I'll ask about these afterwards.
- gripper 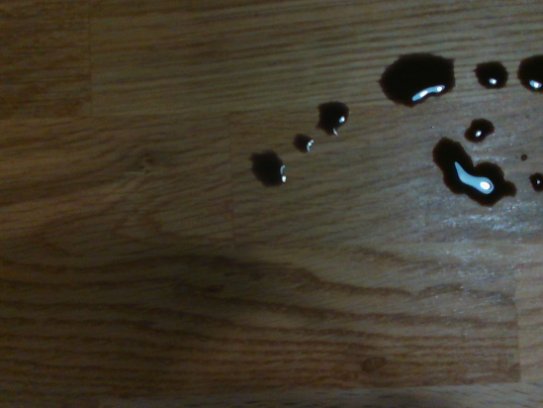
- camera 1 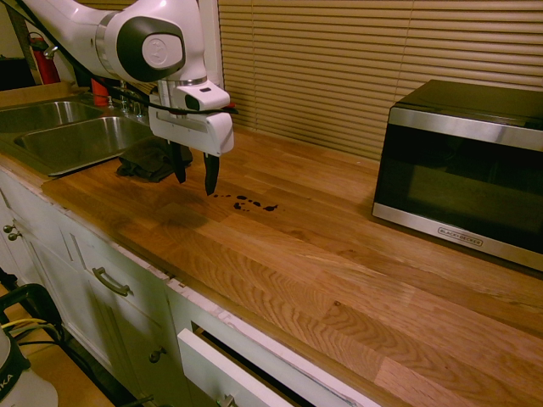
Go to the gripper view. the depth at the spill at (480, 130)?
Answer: I'd estimate 209 mm.
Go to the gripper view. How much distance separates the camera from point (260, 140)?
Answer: It's roughly 207 mm from the lens.
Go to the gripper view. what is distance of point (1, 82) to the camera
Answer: Approximately 206 mm.
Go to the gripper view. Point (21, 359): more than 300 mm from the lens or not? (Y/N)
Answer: N.
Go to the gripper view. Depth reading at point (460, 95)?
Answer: Roughly 208 mm from the viewpoint.
